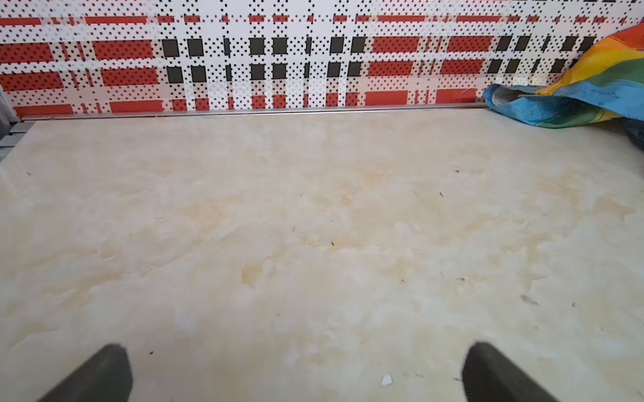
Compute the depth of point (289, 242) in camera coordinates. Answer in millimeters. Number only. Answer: 290
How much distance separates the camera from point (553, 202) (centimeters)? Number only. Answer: 35.9
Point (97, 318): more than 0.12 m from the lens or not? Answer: yes
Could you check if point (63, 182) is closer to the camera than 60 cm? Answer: yes
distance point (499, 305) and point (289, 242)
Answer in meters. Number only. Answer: 0.159
